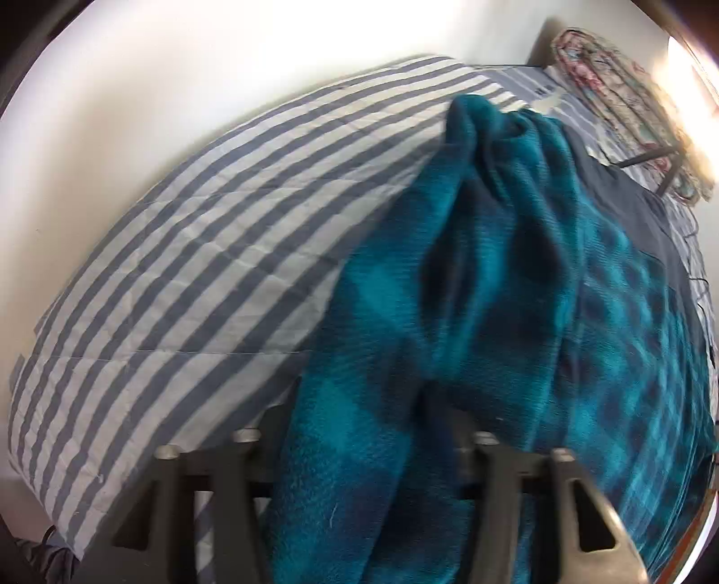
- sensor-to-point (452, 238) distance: 12.0 cm
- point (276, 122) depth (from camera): 17.5 cm
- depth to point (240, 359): 12.4 cm
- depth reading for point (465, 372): 10.5 cm
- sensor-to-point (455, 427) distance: 7.7 cm
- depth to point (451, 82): 25.3 cm
